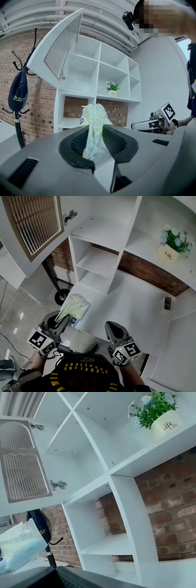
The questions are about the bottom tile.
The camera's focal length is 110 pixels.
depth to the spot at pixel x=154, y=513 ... 58 cm
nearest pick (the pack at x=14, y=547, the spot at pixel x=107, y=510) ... the pack at x=14, y=547
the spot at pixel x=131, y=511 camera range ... 39 cm
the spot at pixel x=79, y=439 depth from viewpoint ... 64 cm
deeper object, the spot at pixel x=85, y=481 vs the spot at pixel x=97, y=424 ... the spot at pixel x=85, y=481
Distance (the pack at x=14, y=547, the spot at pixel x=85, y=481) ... 61 cm
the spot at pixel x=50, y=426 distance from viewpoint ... 73 cm
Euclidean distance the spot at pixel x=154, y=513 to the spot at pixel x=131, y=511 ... 27 cm
